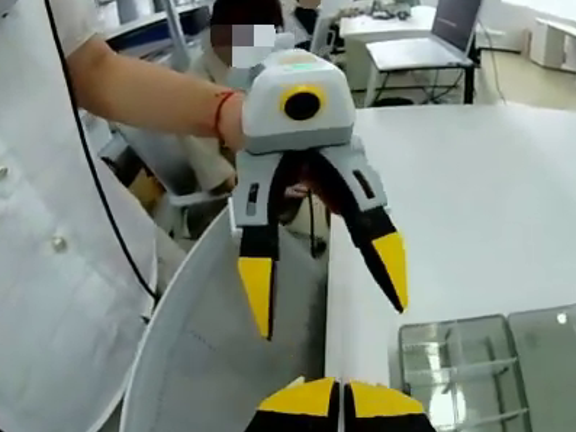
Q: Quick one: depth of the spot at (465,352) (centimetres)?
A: 26.3 cm.
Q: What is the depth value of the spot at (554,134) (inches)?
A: 20.1 in.
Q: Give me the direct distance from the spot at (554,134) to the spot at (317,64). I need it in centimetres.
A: 70.2 cm.
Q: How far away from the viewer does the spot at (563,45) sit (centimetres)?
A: 244.9 cm.
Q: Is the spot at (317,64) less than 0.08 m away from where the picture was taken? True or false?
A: False.
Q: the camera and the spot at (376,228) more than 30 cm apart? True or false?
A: False.
